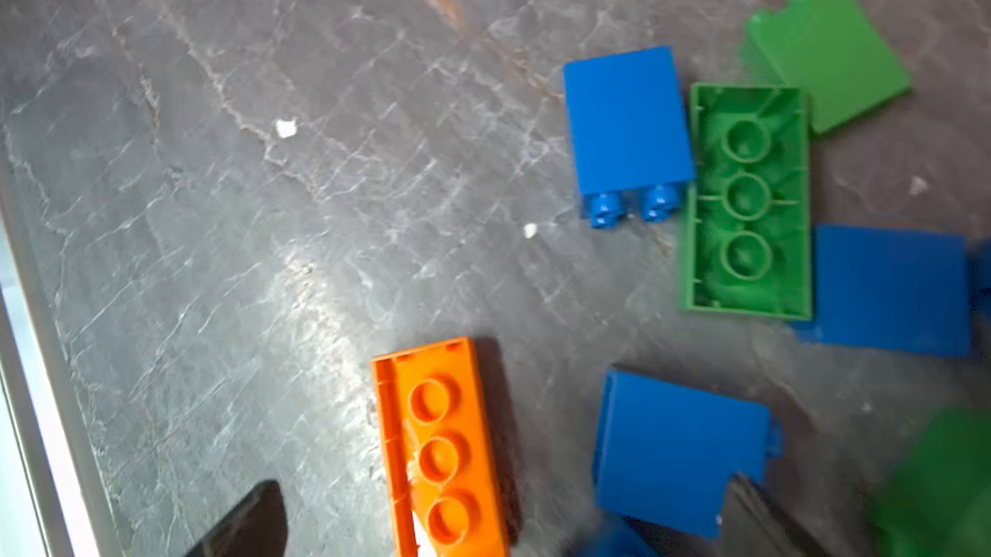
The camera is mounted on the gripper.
1. If the arm must approach the single orange brick at (444, 463) from the side without crossing over the blue brick at (679, 448) in the image, should it come from the left or right?
[1] left
[2] right
1
2. If the gripper were directly over the blue brick at (679, 448) but should be over the single orange brick at (444, 463), which way should it shift to correct the error, right or left?
[1] right
[2] left
2
